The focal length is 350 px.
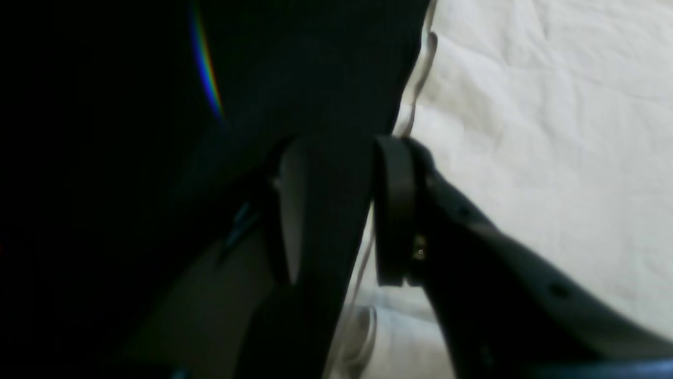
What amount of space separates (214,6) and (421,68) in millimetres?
137

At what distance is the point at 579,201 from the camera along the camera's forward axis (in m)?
0.231

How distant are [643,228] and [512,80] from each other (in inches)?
5.40

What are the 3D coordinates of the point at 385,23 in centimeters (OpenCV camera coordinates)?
(3.2, -11.0, 22.7)

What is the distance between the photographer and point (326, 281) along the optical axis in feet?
0.678

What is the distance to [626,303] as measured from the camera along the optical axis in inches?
8.96

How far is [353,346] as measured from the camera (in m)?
0.202

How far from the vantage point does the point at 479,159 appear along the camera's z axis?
0.741 feet

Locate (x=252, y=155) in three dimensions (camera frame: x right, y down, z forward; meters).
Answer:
(-0.050, -0.020, 0.208)

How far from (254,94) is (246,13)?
2.10 inches

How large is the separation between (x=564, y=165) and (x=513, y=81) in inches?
2.65

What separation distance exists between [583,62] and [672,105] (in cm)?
7.9

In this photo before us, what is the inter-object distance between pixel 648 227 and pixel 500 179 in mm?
114

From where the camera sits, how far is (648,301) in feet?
0.753

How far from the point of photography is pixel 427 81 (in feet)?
0.740

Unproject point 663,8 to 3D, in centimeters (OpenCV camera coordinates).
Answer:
(25.6, -14.2, 25.6)

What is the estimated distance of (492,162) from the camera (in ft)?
0.744

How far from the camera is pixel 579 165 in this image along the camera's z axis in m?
0.234
